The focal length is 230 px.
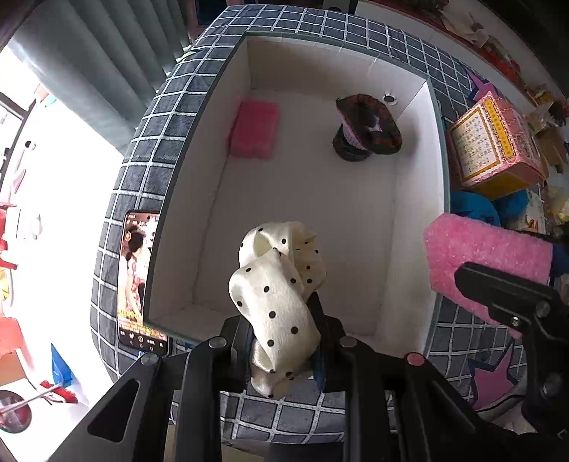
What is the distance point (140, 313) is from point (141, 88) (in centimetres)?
97.7

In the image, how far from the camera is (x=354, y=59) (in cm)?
18.3

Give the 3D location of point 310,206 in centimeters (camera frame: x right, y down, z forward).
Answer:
(2.7, -2.6, 23.5)

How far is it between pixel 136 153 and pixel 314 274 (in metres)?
0.276

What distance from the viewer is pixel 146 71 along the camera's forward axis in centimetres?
67.7

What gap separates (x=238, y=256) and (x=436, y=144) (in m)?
0.221

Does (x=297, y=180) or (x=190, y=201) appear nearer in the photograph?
(x=190, y=201)

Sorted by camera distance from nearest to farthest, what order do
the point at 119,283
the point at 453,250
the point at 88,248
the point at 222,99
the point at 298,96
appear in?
the point at 453,250 < the point at 222,99 < the point at 119,283 < the point at 298,96 < the point at 88,248

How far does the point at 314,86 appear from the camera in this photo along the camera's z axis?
240 millimetres

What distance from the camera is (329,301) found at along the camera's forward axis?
220 mm

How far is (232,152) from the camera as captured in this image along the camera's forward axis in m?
0.232

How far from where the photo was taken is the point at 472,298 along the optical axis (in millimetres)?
73

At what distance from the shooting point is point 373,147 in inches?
7.46

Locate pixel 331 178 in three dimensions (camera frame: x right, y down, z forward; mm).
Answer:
(51, -58, 241)

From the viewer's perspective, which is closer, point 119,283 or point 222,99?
point 222,99

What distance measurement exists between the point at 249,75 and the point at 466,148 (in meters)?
0.259

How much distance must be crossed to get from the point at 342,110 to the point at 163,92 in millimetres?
264

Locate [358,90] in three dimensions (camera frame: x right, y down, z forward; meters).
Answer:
(0.091, -0.173, 0.229)

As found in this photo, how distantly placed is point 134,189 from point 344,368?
27.9 cm

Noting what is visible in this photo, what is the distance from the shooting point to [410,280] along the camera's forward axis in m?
0.179

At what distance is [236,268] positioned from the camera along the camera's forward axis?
221mm

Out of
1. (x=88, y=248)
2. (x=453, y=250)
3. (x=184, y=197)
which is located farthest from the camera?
(x=88, y=248)

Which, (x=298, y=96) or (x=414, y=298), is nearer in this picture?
(x=414, y=298)
